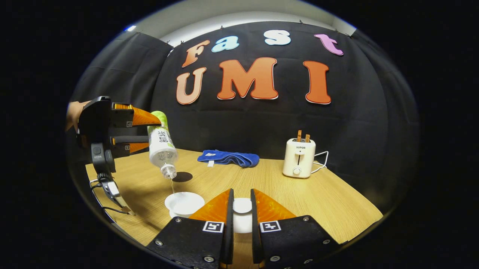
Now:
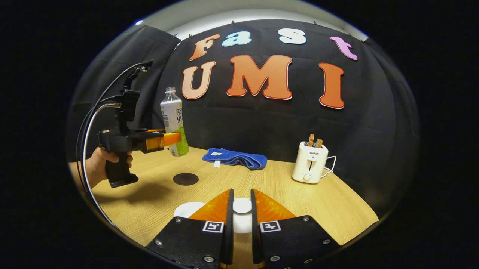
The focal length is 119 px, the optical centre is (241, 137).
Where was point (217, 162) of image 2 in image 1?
[211, 162]
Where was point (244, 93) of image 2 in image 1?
[233, 96]
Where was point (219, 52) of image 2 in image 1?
[209, 58]
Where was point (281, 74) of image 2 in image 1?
[267, 76]
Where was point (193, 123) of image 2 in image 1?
[188, 126]
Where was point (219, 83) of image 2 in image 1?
[210, 87]
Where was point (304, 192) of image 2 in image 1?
[295, 186]
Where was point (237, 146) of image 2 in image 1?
[230, 146]
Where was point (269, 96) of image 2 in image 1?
[257, 97]
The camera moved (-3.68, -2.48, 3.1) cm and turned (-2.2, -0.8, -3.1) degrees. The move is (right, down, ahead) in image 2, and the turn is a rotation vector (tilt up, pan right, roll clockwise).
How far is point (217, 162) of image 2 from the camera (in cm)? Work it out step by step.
Match in image 1: (211, 162)
Lens distortion: small
With the camera's turn undone = (211, 162) rotated by (2.2, 0.8, 3.1) degrees = (212, 156)
Disparity in y = 156 - 162 = -6 px, too small to triangulate
Depth ≈ 59.0 cm
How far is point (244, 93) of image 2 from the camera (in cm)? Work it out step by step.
Match in image 1: (233, 96)
Lens distortion: too large to triangulate
Depth ≈ 60.6 cm
